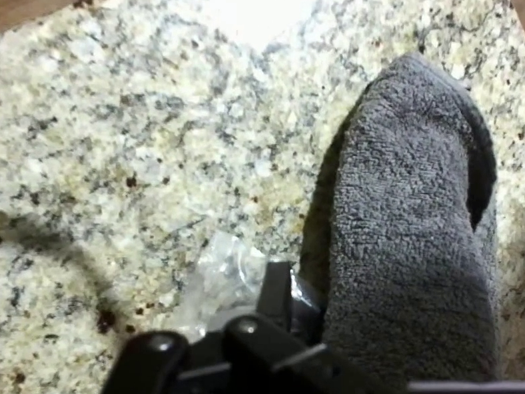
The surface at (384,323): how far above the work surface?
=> Its height is 61 mm.
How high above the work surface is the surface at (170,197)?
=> It's 0 mm up.
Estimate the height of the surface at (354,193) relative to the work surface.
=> Its height is 29 mm.
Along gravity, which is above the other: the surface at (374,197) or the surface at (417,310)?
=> It's the surface at (417,310).
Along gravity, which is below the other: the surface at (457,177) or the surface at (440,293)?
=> It's the surface at (457,177).
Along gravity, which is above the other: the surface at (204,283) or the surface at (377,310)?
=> The surface at (377,310) is higher.
